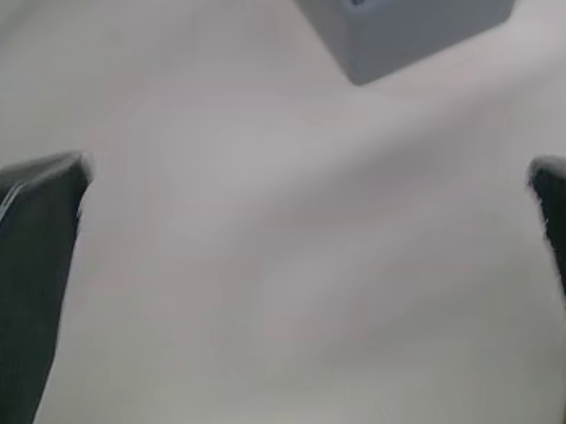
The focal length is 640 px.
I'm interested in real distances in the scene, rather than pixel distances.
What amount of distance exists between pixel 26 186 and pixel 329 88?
0.180 meters

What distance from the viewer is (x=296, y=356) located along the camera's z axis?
0.199 metres

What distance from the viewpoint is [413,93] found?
23.9cm

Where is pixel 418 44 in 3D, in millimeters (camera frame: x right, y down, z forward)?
(51, -63, 234)

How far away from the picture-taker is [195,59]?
26.2cm

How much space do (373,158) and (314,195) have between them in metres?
0.025

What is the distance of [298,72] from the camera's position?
25.2 cm

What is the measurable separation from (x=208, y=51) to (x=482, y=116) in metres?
0.113

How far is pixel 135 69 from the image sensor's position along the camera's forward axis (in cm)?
26.4

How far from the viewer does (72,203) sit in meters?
0.096

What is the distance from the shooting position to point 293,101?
24.6 cm

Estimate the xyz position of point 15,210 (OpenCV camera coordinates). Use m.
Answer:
(-0.031, 0.000, 0.074)

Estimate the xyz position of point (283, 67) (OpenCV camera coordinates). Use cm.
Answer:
(0.0, -5.9, 25.4)

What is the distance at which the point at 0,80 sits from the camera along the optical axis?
10.73 inches

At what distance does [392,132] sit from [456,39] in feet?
0.154

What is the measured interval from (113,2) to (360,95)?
12.6 centimetres

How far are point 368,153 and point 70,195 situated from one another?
0.150 meters

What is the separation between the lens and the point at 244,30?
0.265 metres
